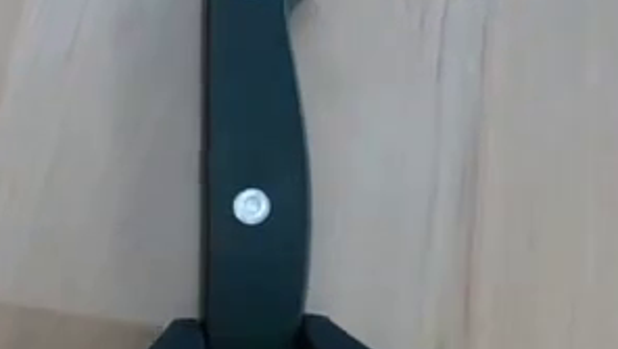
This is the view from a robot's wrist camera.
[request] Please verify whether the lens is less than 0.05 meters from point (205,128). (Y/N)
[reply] N
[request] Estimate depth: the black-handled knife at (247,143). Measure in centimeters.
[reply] Approx. 10.3 centimeters
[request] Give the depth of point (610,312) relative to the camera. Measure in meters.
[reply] Approx. 0.111 meters
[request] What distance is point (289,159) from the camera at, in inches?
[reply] Approx. 4.1 inches
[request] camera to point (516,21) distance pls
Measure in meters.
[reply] Approx. 0.125 meters
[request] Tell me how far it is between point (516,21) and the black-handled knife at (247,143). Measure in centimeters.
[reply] Approx. 5.3 centimeters
